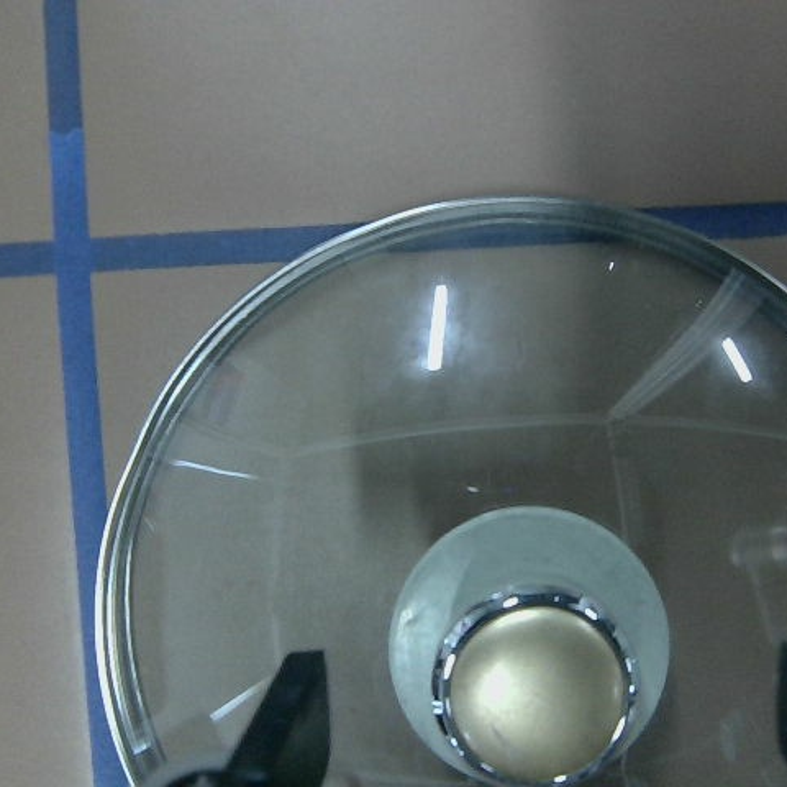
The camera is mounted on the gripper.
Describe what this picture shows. A clear glass lid with a metal rim and a gold-topped knob sits on a brown surface marked with strips of blue tape, with dark gripper parts showing at the edges.
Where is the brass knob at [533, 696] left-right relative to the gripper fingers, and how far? About 0.3 centimetres to the left, I think.
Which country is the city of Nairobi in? Nairobi is in Kenya.
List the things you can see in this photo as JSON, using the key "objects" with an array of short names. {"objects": ["glass lid", "lid knob", "blue tape", "brown surface", "dark gripper fingers"]}
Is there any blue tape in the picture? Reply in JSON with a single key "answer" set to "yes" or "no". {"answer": "yes"}
